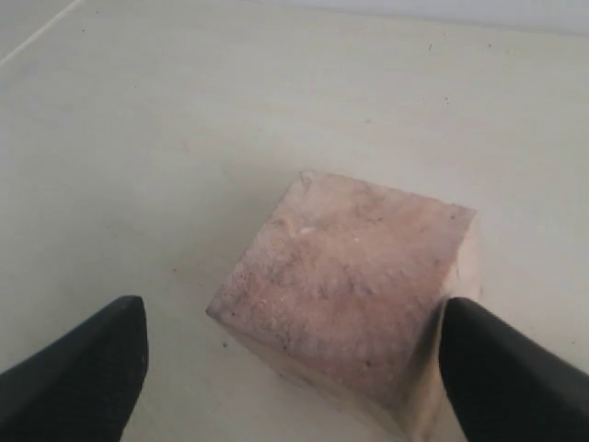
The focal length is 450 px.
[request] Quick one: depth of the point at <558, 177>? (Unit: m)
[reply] 0.193
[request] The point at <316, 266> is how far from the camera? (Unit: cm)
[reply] 12.8
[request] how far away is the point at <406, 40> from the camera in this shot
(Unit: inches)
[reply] 11.1
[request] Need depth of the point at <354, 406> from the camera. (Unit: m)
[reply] 0.129
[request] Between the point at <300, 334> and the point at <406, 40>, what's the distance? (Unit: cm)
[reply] 22.3
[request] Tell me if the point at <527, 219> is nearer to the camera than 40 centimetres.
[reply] yes
